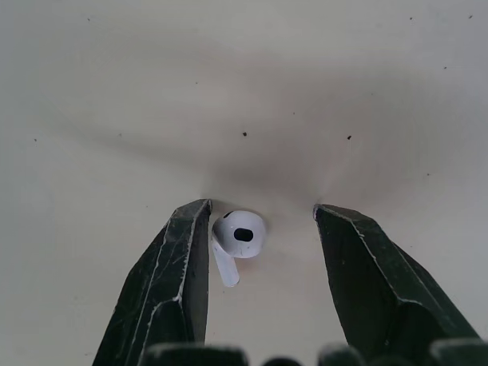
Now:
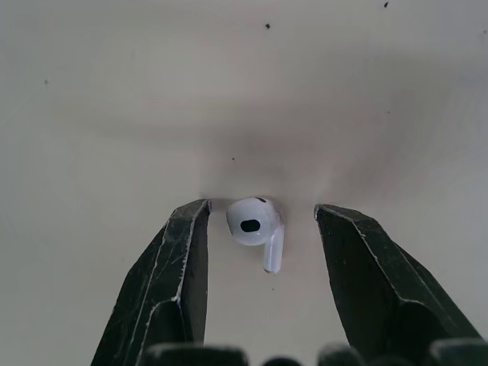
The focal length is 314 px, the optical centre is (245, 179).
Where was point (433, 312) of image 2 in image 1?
on the gripper
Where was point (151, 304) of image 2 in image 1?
on the gripper
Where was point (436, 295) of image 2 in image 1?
on the gripper
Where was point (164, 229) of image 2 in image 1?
on the gripper
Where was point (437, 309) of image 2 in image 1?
on the gripper
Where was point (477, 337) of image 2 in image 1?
on the gripper
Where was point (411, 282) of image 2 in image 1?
on the gripper
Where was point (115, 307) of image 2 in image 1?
on the gripper
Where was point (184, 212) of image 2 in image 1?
on the gripper
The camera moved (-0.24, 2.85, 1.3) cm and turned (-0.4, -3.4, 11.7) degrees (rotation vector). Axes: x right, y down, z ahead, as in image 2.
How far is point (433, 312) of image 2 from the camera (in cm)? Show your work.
Same point in image 1: it moves with the camera, so can't triangulate
Depth by eye ≈ 5.9 cm
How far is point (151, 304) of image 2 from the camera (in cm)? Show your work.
Same point in image 1: it moves with the camera, so can't triangulate
Depth by eye ≈ 6.0 cm
